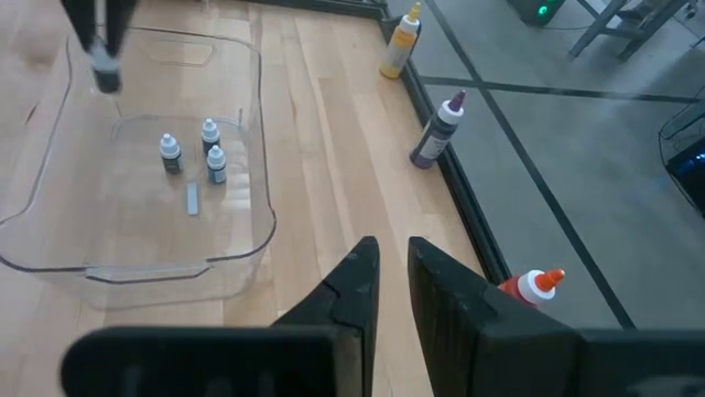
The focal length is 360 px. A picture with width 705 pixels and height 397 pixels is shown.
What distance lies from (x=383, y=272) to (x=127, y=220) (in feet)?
0.874

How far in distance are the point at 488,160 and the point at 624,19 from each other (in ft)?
8.009

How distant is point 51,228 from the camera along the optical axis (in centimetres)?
32.5

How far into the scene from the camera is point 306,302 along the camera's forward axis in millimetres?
64

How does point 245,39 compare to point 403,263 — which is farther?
point 245,39

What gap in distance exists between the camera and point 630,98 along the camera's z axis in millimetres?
2647

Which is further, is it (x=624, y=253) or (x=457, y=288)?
(x=624, y=253)

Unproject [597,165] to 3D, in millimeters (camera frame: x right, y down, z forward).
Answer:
(1465, -187, 2083)

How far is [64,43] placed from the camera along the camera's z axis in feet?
1.474

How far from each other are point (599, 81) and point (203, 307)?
129.06 inches

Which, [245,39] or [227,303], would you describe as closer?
[227,303]

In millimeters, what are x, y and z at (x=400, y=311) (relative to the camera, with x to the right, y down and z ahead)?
(52, 118, 368)

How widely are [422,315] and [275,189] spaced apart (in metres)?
0.343

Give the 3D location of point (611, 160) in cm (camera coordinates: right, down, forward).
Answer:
(160.1, -22.7, 215.1)

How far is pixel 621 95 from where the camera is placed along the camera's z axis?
2.648 meters

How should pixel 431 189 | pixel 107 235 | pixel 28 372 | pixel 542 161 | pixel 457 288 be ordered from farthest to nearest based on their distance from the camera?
pixel 542 161 > pixel 431 189 > pixel 107 235 > pixel 28 372 > pixel 457 288

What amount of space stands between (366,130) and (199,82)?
0.234m

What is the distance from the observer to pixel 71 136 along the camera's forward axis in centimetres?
38.1

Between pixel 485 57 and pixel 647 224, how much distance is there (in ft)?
4.626

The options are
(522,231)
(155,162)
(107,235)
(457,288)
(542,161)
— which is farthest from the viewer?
(542,161)

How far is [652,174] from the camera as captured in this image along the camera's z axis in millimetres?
2188

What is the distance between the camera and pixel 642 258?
1766 millimetres

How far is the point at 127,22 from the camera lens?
0.271 m
